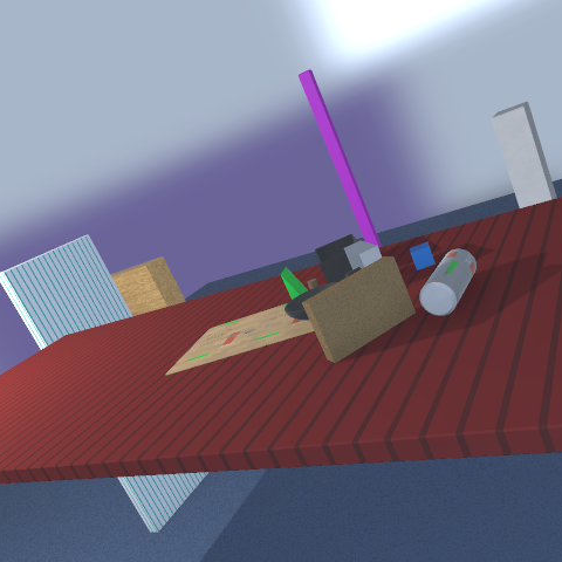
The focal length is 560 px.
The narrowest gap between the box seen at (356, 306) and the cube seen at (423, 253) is 0.187m.
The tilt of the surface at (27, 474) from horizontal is 89°.
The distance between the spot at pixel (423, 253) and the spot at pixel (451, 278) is 0.240m.
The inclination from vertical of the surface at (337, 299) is 0°.
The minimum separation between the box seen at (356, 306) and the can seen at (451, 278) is 0.027m.
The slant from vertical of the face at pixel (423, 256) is 1°.
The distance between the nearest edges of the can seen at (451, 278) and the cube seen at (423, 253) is 0.125m.
